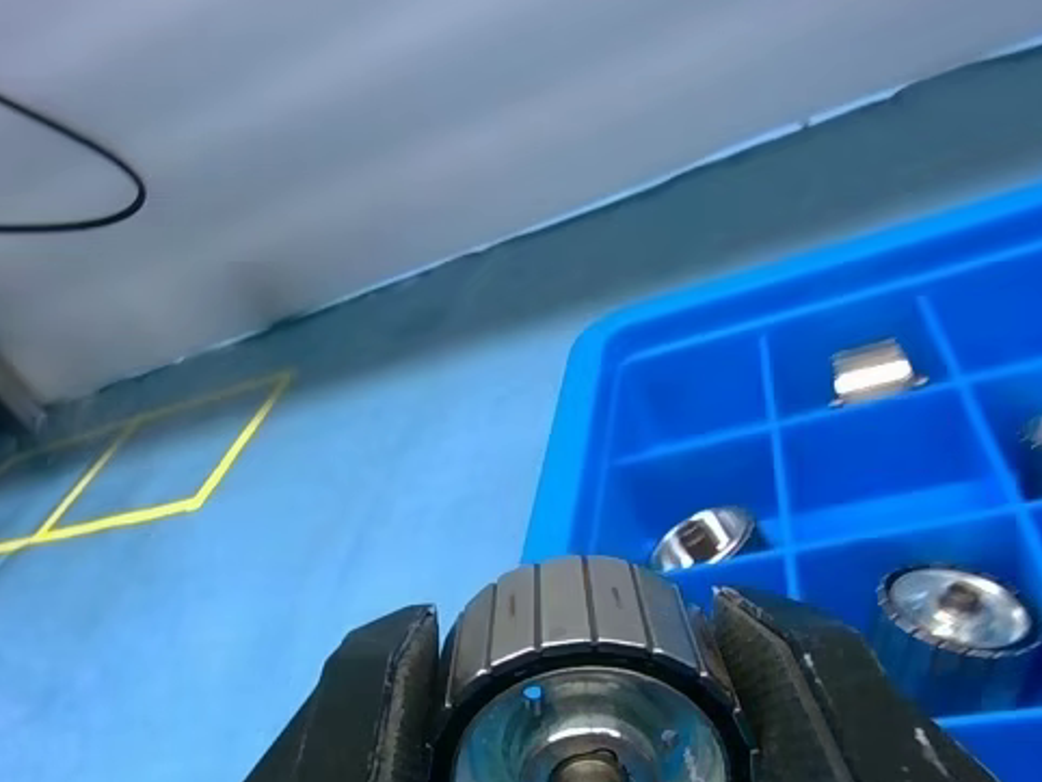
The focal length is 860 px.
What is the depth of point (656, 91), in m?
0.57
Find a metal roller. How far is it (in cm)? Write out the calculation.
Position in the image: (589, 770)
Opposite edges: (437, 733), (746, 733)
Size in the image = 746 - 437 = 309 px
Real size ≈ 3.0 cm
Depth = focal length * real size / size in the image = 860 * 3.0 / 309 = 8.3 cm
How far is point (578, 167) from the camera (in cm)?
61.3
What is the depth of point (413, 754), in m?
0.08
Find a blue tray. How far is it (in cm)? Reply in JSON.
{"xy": [1017, 571], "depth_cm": 20.0}
